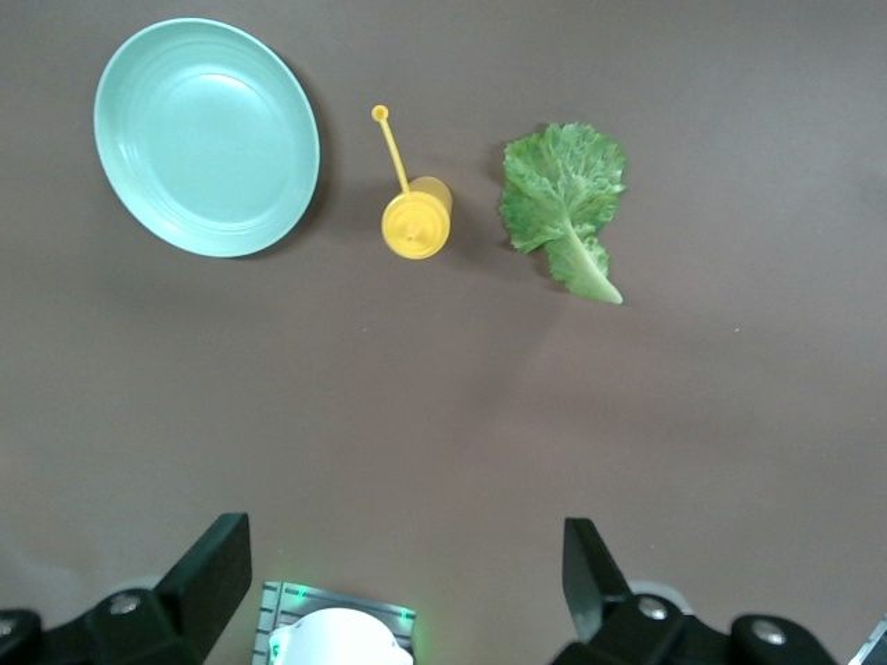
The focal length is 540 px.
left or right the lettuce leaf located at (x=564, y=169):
Right.
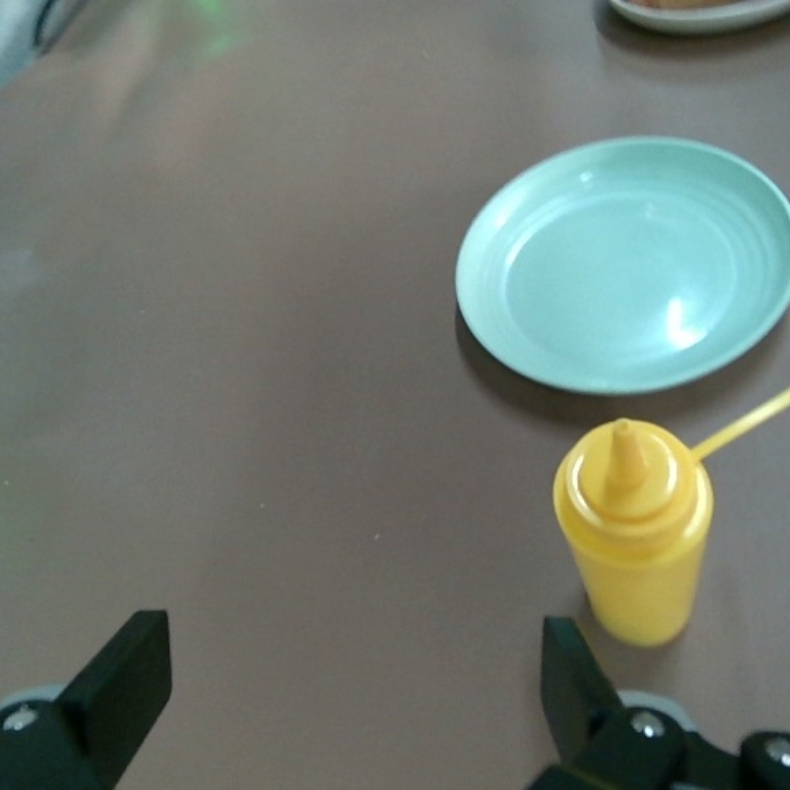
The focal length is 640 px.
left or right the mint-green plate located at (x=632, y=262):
Right.
